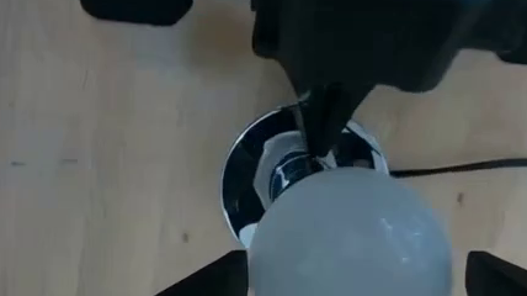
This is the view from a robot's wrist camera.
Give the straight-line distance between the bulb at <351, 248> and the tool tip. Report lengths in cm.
1.0 cm.
